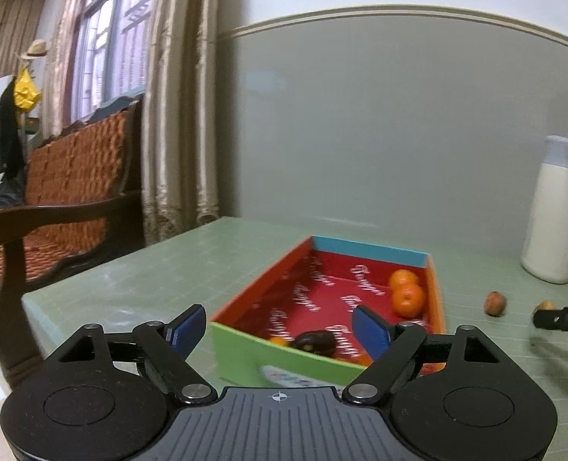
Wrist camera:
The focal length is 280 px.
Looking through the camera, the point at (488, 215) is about 49 centimetres away.
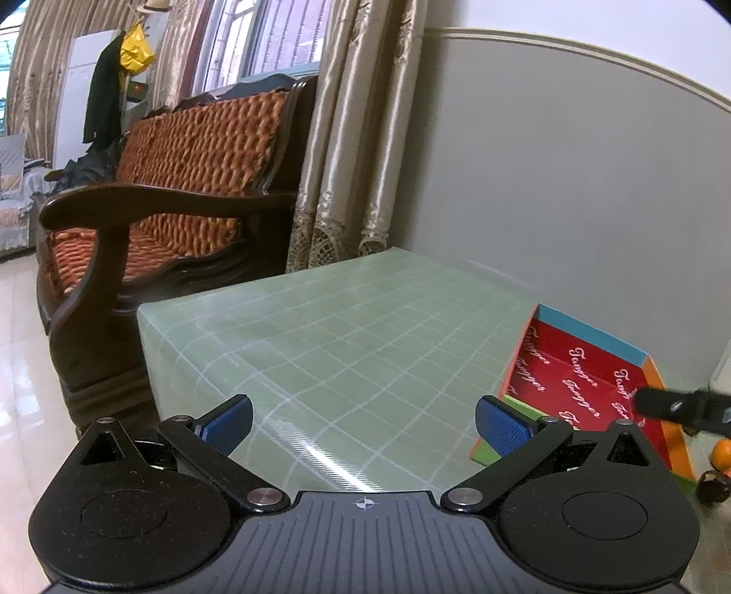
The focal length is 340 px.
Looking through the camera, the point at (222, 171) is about 81 centimetres away.
